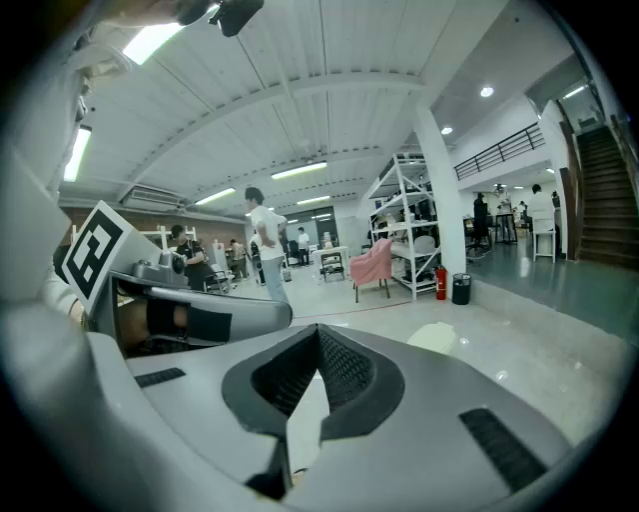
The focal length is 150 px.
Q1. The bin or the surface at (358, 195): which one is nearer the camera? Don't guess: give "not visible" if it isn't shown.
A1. The bin.

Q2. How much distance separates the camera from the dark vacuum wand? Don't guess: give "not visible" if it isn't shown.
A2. not visible

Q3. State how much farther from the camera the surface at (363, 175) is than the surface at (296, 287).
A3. 0.83 meters.

